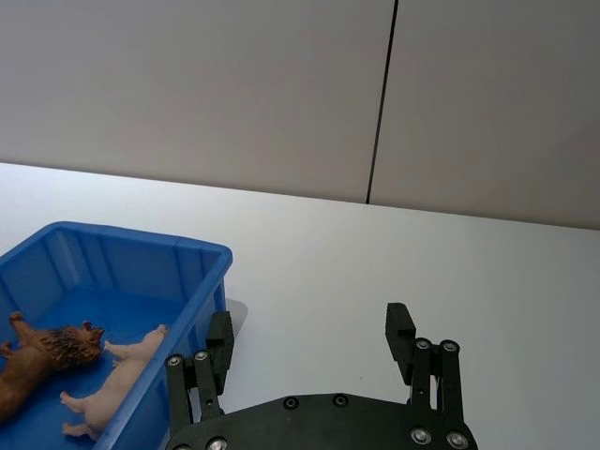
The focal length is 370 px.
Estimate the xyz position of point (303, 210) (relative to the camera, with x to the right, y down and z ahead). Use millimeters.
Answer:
(6, -21, 515)

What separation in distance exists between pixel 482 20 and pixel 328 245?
0.995 feet

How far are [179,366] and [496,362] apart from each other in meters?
0.282

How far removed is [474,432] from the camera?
0.865ft

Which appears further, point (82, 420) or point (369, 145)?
point (369, 145)

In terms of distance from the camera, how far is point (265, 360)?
1.016 feet

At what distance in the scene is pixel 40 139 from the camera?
0.583 m

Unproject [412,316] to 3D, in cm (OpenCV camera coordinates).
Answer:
(11.0, 8.8, 35.6)

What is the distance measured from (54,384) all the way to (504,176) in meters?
0.537

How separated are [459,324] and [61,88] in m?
0.608

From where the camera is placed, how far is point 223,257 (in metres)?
0.307

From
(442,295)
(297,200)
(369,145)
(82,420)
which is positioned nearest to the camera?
(82,420)

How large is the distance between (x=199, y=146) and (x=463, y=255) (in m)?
0.391

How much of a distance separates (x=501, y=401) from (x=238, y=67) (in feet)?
1.501

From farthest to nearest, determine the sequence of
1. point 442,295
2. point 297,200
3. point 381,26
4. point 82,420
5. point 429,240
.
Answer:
point 297,200 → point 429,240 → point 381,26 → point 442,295 → point 82,420

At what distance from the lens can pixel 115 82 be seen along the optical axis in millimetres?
516

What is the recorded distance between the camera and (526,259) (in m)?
0.438

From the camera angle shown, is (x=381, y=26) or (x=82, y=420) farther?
(x=381, y=26)

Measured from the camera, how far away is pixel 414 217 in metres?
0.506

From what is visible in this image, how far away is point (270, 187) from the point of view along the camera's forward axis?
560mm

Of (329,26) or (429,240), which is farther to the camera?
(429,240)

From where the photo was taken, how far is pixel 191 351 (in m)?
0.273

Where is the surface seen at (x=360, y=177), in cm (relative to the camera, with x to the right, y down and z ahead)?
(8.8, -6.8, 52.6)
